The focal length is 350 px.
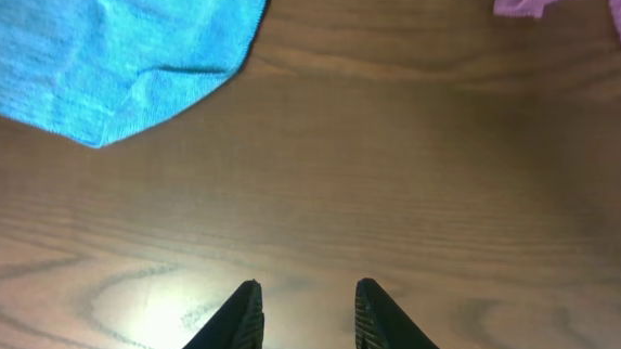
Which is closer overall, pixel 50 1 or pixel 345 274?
pixel 345 274

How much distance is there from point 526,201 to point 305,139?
19.8 cm

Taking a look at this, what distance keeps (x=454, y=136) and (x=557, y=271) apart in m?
0.14

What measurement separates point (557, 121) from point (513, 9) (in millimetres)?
106

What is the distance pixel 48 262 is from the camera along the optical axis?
0.999 ft

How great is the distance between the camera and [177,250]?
0.30 m

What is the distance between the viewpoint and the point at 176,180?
0.31 metres

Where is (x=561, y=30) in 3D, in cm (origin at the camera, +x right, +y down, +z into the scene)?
(22.5, -12.8, 31.6)

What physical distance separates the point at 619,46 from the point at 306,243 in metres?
0.33

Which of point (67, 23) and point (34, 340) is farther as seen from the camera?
point (67, 23)

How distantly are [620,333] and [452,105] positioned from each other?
0.23 meters

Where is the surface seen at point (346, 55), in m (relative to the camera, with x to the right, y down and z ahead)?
(0.032, -0.107, 0.318)

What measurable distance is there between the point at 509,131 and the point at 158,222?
0.32 meters

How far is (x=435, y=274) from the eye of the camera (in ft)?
0.98

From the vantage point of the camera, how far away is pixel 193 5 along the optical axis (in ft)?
1.04

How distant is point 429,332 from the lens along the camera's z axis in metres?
0.29

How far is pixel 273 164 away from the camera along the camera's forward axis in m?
0.31

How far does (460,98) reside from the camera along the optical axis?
0.31 metres

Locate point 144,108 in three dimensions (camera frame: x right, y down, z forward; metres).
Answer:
(-0.148, -0.058, 0.311)

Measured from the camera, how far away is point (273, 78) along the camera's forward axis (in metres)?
0.32
